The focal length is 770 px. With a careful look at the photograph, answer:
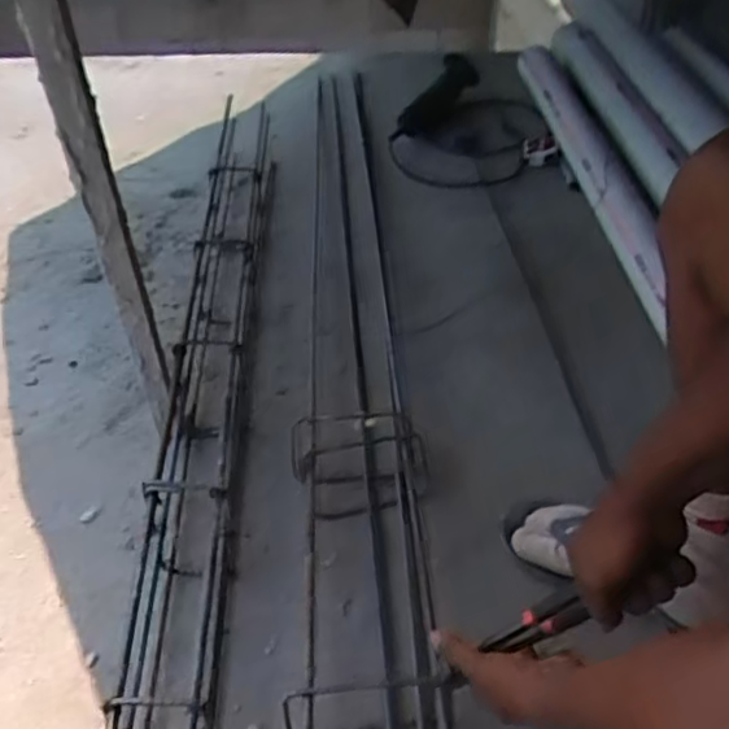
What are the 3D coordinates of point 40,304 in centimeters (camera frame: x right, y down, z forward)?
(-52.4, -9.8, 125.2)

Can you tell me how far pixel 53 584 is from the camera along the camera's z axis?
0.87 m

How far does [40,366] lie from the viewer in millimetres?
1160

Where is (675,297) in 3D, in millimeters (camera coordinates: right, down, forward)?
(261, -56, 648)

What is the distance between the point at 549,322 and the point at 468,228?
268 millimetres

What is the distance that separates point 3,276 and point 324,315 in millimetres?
569

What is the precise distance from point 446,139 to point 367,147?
0.655 ft

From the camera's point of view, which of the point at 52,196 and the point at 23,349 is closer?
the point at 23,349

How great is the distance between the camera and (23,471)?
1.01 m

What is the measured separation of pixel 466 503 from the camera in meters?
0.95

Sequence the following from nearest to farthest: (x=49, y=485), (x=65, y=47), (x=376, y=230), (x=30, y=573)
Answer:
(x=65, y=47) → (x=30, y=573) → (x=49, y=485) → (x=376, y=230)

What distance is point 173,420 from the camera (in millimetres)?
889

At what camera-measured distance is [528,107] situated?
5.525 ft

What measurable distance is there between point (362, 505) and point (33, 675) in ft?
1.31

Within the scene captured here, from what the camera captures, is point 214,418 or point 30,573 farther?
point 214,418

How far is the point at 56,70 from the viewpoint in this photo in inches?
25.52

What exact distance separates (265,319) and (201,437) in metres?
0.23

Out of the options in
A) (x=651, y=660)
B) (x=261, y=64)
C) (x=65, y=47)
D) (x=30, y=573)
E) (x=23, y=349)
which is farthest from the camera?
(x=261, y=64)

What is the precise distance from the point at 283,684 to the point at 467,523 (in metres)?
0.29

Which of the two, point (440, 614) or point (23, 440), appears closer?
point (440, 614)

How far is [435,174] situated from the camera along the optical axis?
1.54 m

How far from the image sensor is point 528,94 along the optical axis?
5.621 feet

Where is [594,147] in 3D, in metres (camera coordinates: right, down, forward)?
(0.452, -0.427, 1.518)
